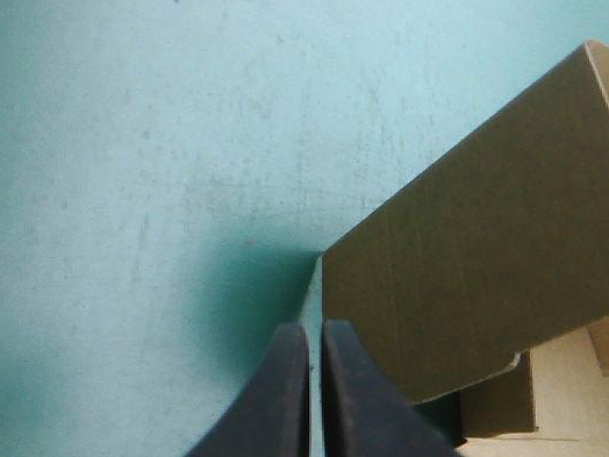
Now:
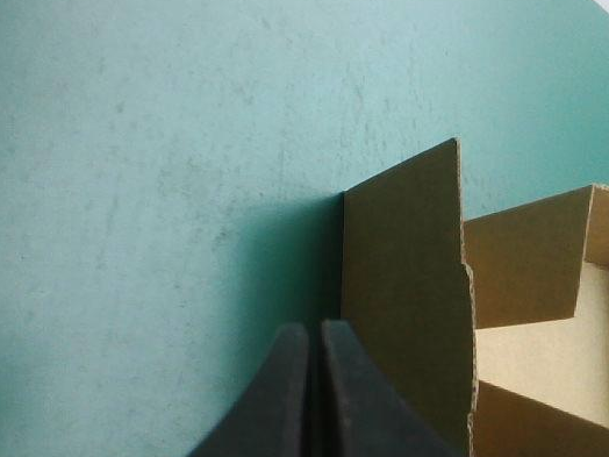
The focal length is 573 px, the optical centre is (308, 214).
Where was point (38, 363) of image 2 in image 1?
[85, 370]
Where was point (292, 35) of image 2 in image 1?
[306, 47]
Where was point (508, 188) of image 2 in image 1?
hidden
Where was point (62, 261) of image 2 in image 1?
[101, 277]
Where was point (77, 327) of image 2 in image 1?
[117, 336]
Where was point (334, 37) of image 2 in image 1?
[347, 44]
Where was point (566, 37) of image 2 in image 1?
[594, 16]
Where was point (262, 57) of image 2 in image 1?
[277, 71]
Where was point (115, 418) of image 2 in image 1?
[155, 415]
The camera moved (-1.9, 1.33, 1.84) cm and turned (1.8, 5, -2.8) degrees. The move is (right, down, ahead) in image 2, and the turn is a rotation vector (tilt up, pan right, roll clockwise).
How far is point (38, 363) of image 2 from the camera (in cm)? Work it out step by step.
In image 1: (85, 370)
Lens distortion: small
Without the rotation = (85, 370) rotated by (-1.8, -5, 2.8) degrees = (15, 383)
Parallax in x = 15 - 38 = -23 px
Pixels from centre = 15 - 308 = -293 px
Depth = (focal length * move right - pixels from centre * move ahead) / parallax = (573 * (-1.9) - (-293) * 1.84) / (-23) = (-1088.7 - (-539.12)) / (-23) = -549.58 / (-23) = 23.9 cm
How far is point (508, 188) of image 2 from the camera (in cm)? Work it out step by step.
In image 1: hidden, so can't triangulate
Depth: about 46.8 cm
